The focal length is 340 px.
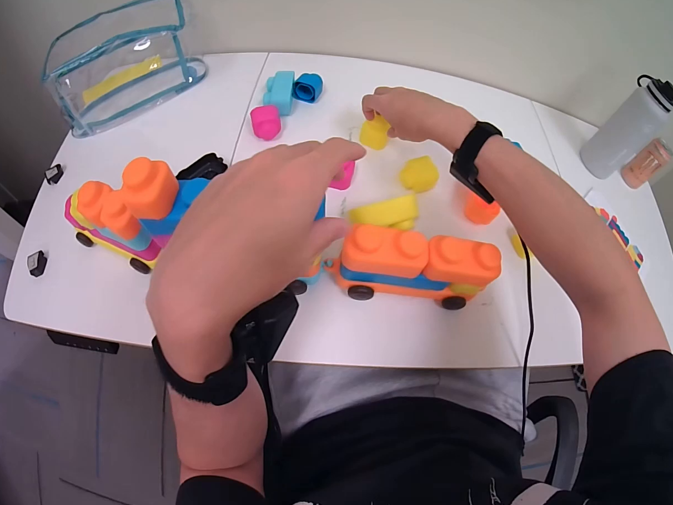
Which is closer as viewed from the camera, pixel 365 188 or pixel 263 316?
pixel 263 316

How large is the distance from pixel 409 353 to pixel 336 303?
0.366 feet

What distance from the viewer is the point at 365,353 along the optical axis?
1.312 feet

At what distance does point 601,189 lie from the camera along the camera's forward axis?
589 mm

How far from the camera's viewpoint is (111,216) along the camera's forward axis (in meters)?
0.295

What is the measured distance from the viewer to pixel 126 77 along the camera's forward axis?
0.462 meters

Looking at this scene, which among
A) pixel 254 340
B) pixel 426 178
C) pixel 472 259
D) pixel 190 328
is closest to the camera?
pixel 190 328

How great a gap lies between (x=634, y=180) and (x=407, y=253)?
2.401 feet

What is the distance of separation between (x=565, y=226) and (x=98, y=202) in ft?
1.477

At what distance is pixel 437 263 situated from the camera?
0.346 m

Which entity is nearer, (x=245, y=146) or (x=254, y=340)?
(x=254, y=340)

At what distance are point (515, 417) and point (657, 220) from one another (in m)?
0.651

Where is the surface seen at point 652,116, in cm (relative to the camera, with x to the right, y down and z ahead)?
(59.9, -29.0, 40.1)

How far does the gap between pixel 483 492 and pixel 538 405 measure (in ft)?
0.916

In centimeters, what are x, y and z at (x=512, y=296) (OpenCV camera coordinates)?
(25.8, 5.9, 44.9)

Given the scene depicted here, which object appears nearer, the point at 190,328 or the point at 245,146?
the point at 190,328

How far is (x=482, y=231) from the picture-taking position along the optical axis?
1.576 ft

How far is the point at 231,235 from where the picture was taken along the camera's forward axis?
0.505 feet

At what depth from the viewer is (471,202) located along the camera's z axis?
493 mm

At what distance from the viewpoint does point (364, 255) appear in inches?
13.47

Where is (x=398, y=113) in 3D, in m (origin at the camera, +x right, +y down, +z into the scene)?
(0.073, -0.171, 0.386)

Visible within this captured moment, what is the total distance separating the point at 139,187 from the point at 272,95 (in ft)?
1.130

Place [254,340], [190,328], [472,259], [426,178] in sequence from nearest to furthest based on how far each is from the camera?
1. [190,328]
2. [254,340]
3. [472,259]
4. [426,178]
